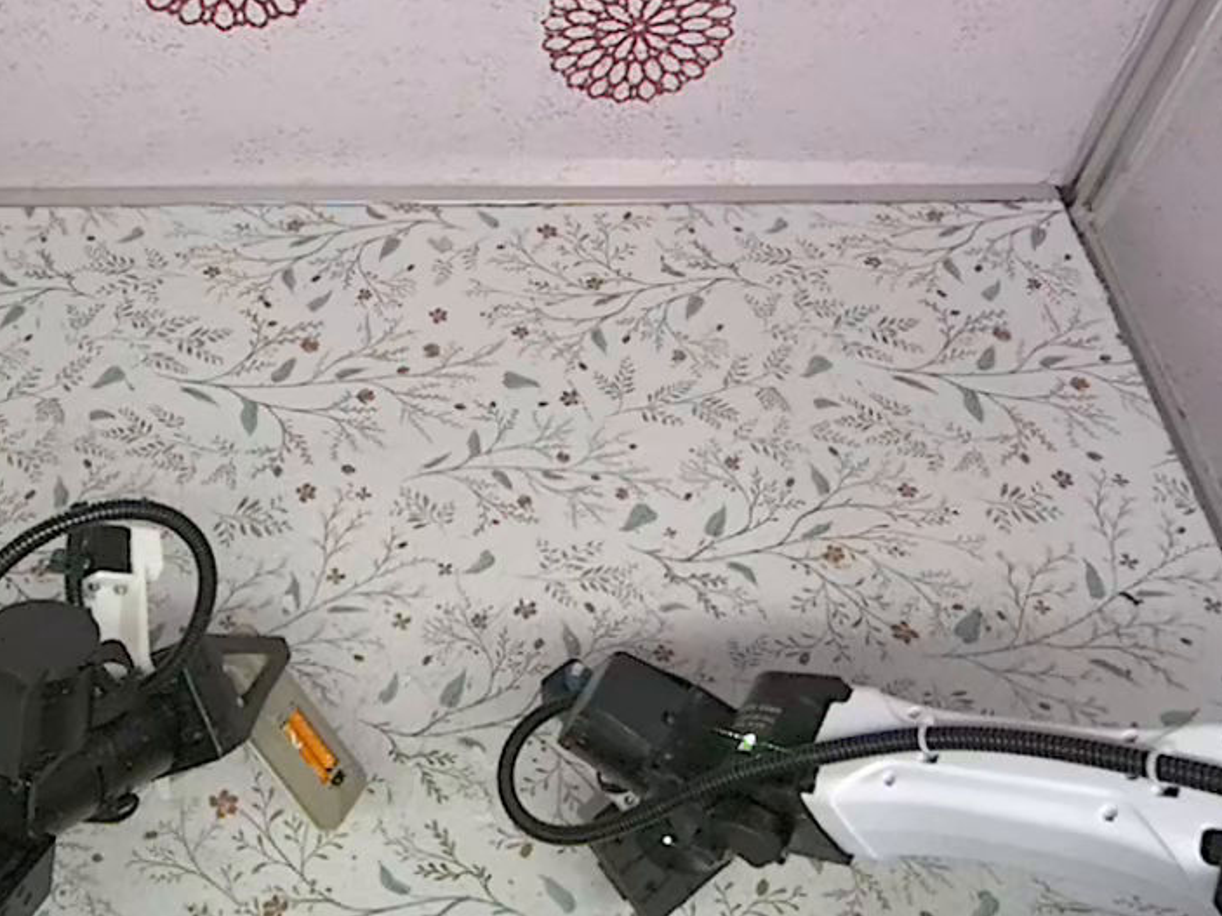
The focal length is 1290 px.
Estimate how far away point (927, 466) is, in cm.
104.8
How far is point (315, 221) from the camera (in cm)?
122.1
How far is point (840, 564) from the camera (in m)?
0.989
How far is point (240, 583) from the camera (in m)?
0.978
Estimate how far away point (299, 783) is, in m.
0.779
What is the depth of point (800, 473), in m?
1.045
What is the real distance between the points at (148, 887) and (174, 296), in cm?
51.1
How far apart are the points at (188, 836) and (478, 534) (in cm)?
30.5
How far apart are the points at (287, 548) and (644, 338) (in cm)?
36.3
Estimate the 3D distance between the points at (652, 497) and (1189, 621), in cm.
40.1
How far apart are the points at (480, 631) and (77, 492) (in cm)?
34.1
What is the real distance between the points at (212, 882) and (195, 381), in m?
0.411
